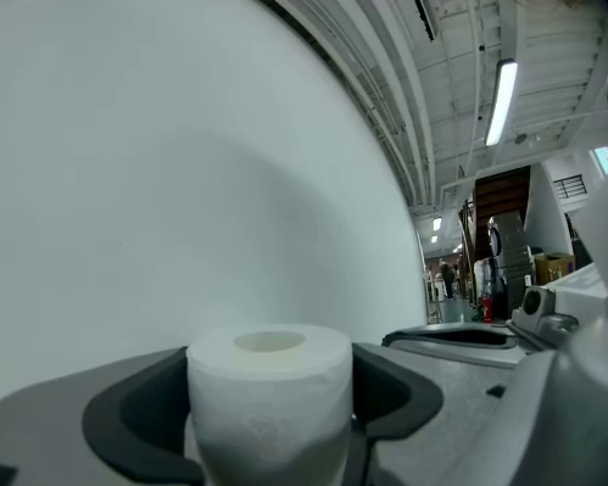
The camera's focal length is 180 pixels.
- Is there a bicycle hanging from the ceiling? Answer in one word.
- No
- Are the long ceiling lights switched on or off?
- Switched on
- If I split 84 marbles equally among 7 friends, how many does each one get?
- Each friend gets 12 marbles.
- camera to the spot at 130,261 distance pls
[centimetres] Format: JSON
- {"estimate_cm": 7.5}
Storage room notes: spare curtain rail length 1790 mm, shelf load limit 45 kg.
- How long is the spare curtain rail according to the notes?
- 1790 mm
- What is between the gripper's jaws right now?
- A white roll with a hole in its middle is between the jaws.
